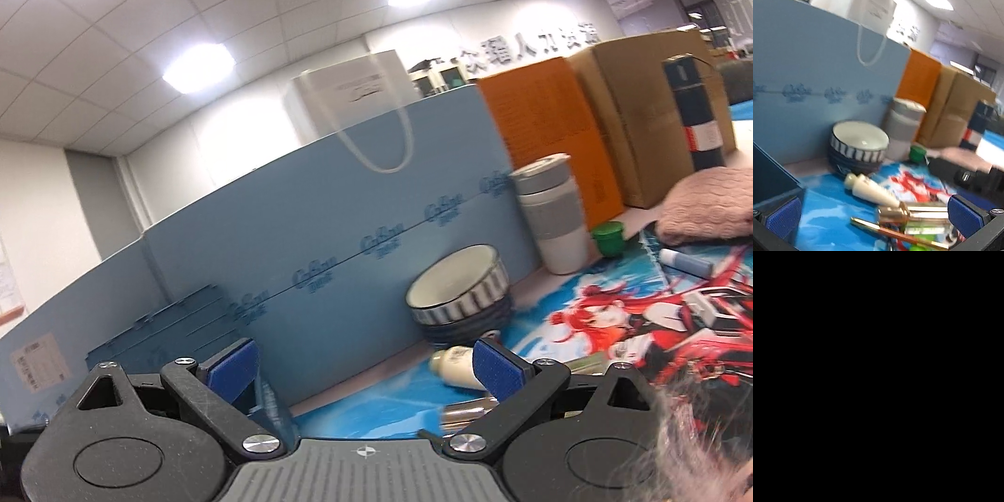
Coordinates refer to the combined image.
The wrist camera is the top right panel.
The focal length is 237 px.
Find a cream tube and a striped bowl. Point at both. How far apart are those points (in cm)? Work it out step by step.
Cream tube: pixel (868, 189), depth ≈ 38.2 cm
Striped bowl: pixel (859, 143), depth ≈ 41.7 cm
Difference across the image ≈ 7.7 cm
Depth difference = 41.7 − 38.2 = 3.5 cm
Distance = √(difference across the image² + depth difference²) = √(7.7² + 3.5²) = 8.5 cm
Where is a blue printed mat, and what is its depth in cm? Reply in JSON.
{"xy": [827, 229], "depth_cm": 30.2}
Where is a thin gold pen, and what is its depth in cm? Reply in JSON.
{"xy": [897, 234], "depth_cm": 30.4}
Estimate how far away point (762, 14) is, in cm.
24.6
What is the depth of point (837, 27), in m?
0.351
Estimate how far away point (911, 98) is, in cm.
69.0
